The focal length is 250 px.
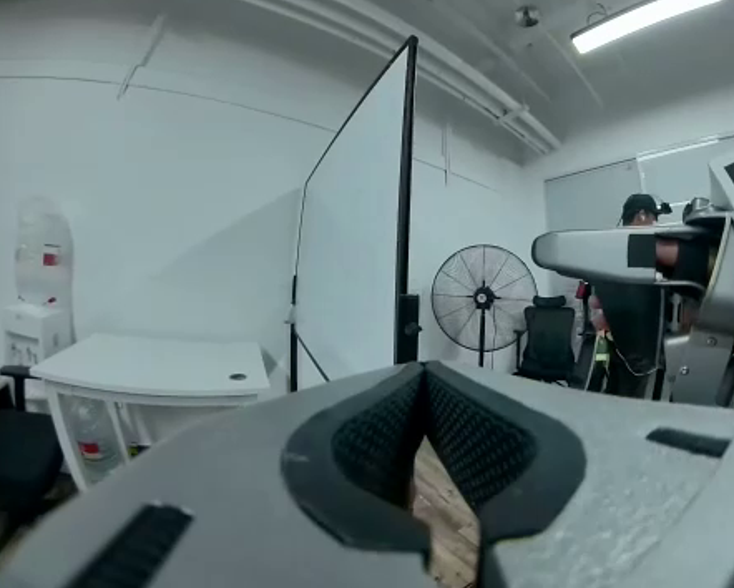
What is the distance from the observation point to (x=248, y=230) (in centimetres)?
142.6

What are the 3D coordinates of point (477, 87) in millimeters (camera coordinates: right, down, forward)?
(881, -1736, 1516)

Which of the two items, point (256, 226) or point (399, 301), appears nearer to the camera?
point (399, 301)

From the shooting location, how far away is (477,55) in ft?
5.550

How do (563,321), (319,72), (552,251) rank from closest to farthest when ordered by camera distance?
(552,251), (319,72), (563,321)

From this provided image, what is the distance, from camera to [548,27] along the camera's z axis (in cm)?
114.1

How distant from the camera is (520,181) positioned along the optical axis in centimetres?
253.3

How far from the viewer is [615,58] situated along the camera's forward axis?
1.112 meters

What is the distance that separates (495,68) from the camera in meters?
1.799

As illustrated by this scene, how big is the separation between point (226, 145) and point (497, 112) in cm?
227.1

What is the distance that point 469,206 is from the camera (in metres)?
2.174

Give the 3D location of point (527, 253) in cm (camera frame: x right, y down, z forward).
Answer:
(190.6, -43.2, 258.0)

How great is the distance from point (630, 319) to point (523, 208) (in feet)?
10.366

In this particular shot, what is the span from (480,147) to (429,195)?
1.052 metres

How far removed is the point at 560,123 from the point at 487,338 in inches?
109.54

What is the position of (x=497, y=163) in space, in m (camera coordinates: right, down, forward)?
(1.474, -1.475, 2.345)

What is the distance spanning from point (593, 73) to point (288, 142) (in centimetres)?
358.6

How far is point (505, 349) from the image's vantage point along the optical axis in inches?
97.40

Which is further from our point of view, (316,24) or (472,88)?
(472,88)

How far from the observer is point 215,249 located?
1.363m

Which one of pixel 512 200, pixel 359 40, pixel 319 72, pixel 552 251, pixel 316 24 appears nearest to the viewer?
pixel 552 251

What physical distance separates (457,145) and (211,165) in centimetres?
213.3

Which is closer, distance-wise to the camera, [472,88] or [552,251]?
[552,251]
